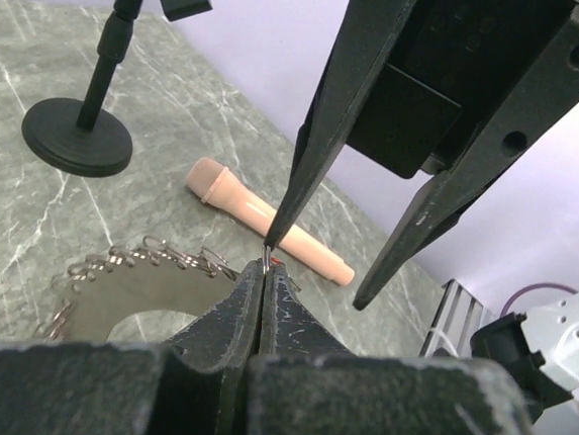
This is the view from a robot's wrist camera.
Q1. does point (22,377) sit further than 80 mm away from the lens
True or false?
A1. False.

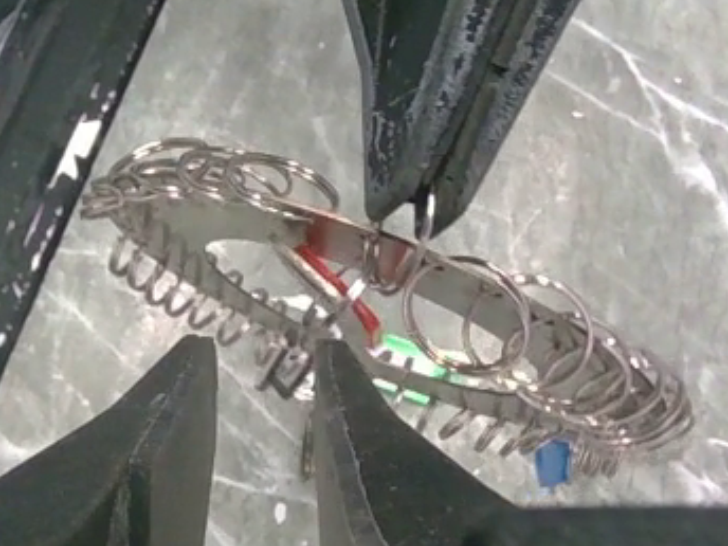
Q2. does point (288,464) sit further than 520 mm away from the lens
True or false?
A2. False.

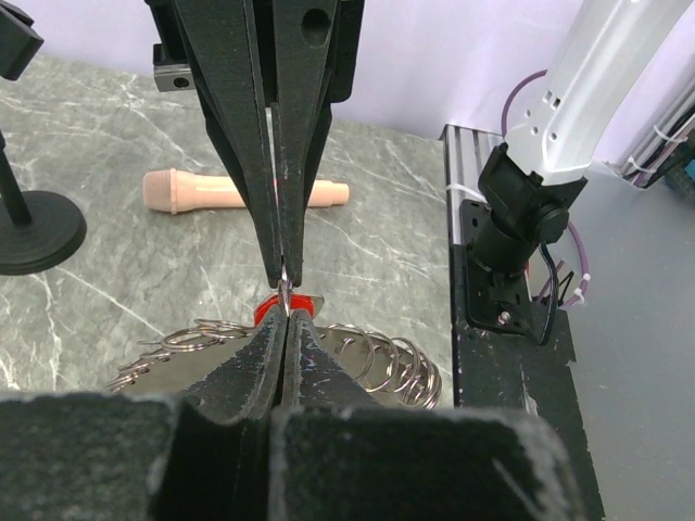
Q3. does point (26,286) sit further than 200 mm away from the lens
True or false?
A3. True.

